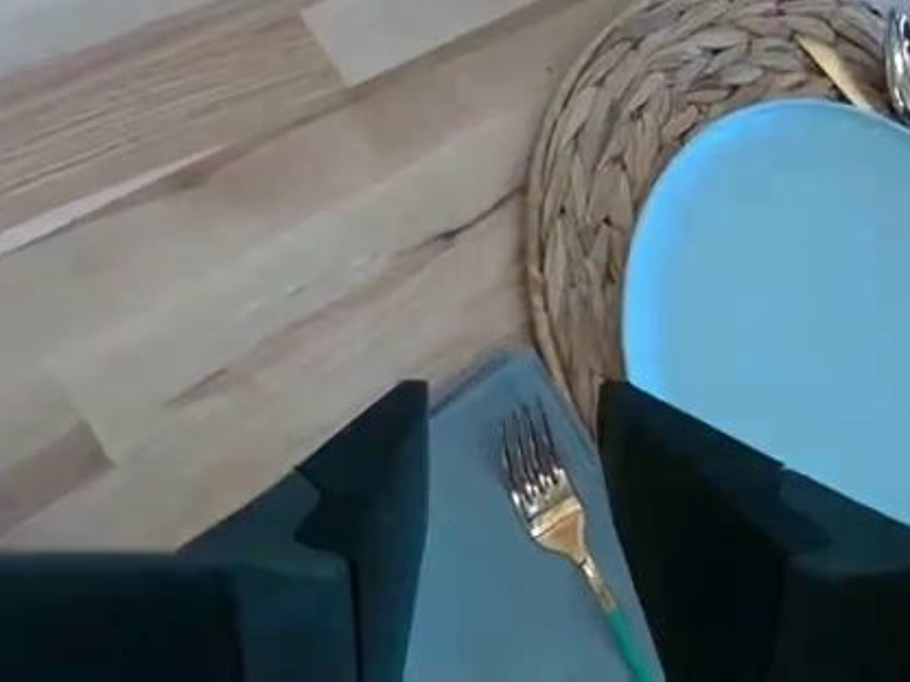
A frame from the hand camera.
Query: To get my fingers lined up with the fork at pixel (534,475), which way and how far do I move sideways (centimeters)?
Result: 2.0 right
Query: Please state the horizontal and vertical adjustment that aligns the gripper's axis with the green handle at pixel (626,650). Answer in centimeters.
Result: 5.7 right, 17.9 down
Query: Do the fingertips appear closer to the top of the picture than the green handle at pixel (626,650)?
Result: yes
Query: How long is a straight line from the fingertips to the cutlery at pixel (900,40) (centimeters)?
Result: 40.9
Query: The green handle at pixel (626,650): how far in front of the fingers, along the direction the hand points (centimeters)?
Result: 12.5
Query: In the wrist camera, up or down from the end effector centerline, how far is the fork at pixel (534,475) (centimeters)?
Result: 11.5 down
